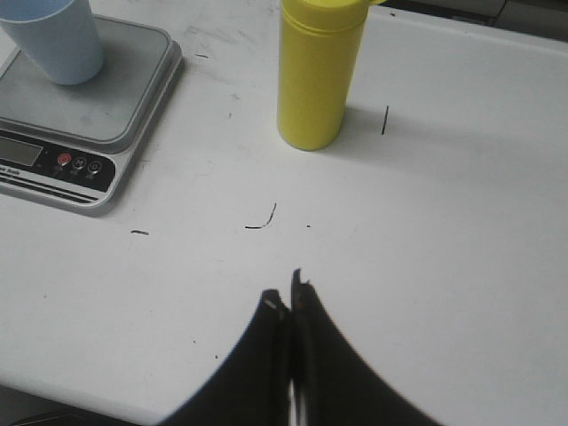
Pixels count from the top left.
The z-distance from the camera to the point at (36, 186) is 385 mm.
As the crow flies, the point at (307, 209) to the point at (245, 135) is 100 mm.
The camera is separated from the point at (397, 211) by 399 mm.
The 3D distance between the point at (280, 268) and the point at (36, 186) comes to 224 mm.
